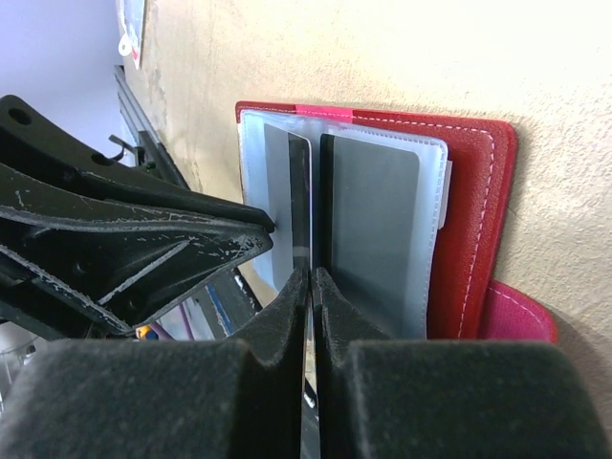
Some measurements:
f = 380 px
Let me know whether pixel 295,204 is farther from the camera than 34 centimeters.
No.

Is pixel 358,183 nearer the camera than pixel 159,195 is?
Yes.

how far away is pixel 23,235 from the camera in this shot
Around 14.1 centimeters.

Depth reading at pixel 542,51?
Around 7.9 centimeters.

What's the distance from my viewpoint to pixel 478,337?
Around 10.7 centimeters.

